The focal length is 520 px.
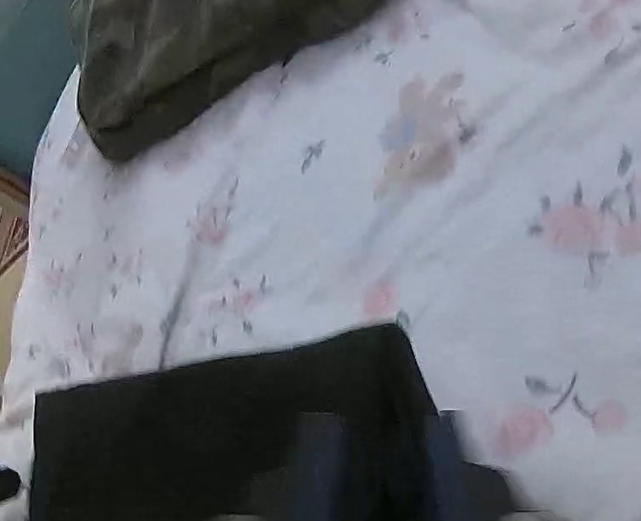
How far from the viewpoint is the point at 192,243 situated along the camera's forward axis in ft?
1.07

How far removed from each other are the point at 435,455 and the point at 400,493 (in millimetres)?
57

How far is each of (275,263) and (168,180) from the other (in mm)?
159

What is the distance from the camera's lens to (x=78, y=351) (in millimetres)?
364

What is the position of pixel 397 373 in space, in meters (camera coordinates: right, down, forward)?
(0.027, 0.040, 0.180)

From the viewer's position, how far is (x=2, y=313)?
2002mm

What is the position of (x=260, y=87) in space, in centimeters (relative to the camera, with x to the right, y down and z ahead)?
(-4.5, -12.4, 36.0)

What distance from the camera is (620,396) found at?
14.2 centimetres

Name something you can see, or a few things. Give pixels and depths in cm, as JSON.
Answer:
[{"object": "folded black pants", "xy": [232, 437], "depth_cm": 19.5}]

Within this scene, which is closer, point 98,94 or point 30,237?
point 98,94

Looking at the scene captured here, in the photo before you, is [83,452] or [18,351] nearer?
[83,452]

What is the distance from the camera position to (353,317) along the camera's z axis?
0.23 metres

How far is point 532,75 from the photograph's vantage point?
0.22 metres

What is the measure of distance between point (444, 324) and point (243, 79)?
10.32 inches

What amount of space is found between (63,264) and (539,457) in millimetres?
421

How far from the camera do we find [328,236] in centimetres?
25.7

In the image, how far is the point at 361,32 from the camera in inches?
12.53
